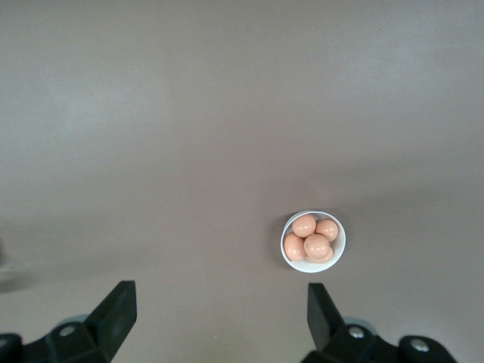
Q: Swiping the smooth tan-orange egg at (x=327, y=227) toward the gripper: right or left, from the camera's view?
A: left
Q: To get the smooth tan-orange egg at (x=327, y=227) out of the picture by the longest sideways route, do I slide it left or right?
A: left
